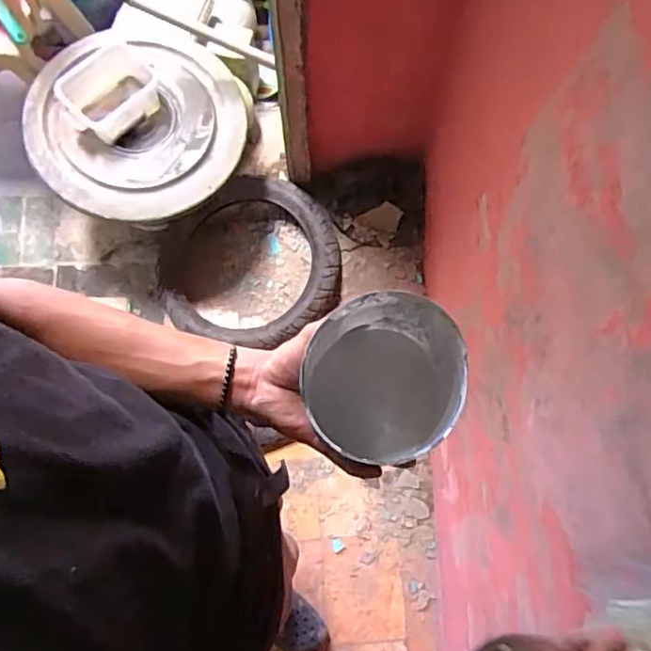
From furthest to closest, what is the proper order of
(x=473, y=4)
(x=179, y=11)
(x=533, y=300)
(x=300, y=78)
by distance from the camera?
(x=179, y=11) > (x=300, y=78) > (x=473, y=4) > (x=533, y=300)

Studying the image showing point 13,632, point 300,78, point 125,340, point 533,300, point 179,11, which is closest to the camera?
point 13,632

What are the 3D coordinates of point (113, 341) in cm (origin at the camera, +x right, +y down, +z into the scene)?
(-18.0, 1.4, 52.1)

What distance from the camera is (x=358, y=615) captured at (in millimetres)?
1528

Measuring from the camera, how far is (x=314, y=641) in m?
1.465

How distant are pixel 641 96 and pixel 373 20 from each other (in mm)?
869

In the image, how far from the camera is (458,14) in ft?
3.854

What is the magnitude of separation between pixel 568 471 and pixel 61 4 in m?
1.645

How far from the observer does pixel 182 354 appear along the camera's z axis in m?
0.534

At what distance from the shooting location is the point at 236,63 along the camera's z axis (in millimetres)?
1734

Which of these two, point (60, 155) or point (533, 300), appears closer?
point (533, 300)

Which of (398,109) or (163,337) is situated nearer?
(163,337)

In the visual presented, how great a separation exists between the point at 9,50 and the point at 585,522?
1597 mm

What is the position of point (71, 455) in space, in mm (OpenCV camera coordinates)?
(-132, 68, 318)

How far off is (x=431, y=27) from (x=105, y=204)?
0.805 metres

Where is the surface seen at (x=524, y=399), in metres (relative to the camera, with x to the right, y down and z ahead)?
(0.286, 0.106, 0.844)

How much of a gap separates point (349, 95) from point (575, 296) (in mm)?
924

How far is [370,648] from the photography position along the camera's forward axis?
1.509m

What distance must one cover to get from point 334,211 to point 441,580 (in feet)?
3.415

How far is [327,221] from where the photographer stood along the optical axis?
1.628m

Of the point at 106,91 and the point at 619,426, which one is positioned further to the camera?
the point at 106,91

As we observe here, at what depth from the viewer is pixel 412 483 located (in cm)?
158.8

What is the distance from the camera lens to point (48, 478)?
0.296 metres
